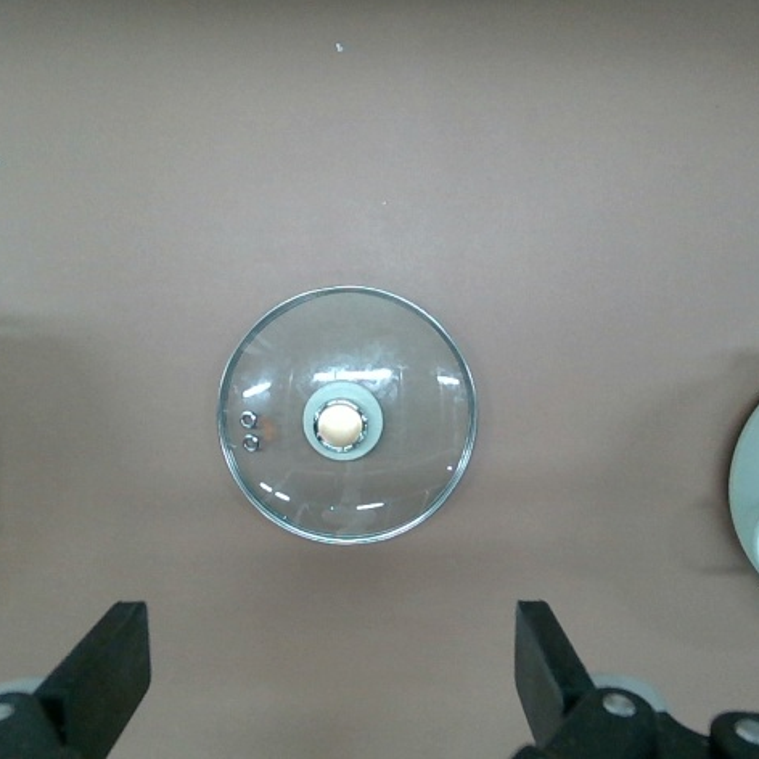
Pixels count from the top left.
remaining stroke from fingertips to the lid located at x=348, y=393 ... 39.5 cm
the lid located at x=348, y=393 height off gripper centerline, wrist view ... up 1.6 cm
